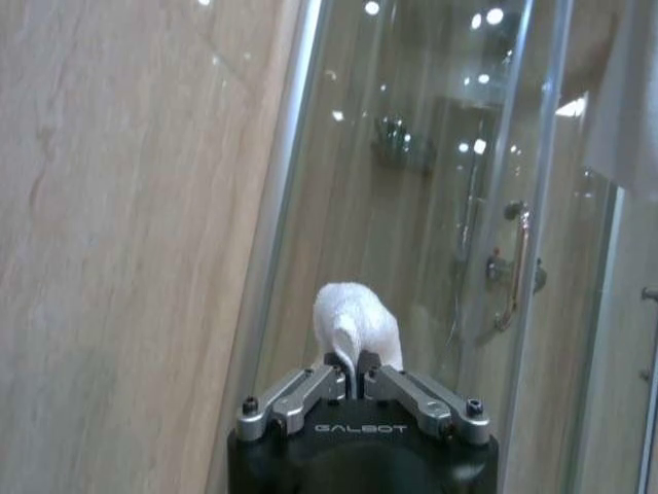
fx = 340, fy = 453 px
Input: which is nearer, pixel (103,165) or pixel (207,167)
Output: The nearer one is pixel (103,165).
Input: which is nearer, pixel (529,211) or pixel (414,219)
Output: The nearer one is pixel (529,211).
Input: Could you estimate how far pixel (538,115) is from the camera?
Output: About 527 mm from the camera.
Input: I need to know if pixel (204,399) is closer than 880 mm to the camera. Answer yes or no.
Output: Yes
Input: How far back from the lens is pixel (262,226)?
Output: Approximately 617 mm.
